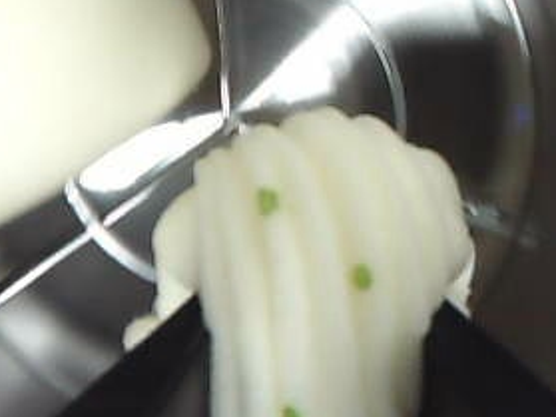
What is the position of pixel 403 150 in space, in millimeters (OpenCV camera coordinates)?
(17, -8, 117)

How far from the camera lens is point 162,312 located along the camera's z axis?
0.414ft

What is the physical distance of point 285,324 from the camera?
10.7 cm

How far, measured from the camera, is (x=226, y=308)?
0.368 feet

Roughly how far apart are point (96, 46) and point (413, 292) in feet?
0.17

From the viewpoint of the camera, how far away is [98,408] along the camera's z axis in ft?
0.30

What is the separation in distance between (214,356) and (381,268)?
23 millimetres

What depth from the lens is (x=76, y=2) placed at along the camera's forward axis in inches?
4.50

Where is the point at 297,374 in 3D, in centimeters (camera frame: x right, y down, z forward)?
(0.2, 1.9, 10.7)

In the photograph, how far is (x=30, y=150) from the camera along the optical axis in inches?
4.63

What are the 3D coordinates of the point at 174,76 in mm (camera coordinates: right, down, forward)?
(-15, -19, 126)

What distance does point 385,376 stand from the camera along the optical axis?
0.11 metres

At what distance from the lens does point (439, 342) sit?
0.11 meters

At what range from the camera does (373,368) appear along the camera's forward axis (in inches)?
4.25
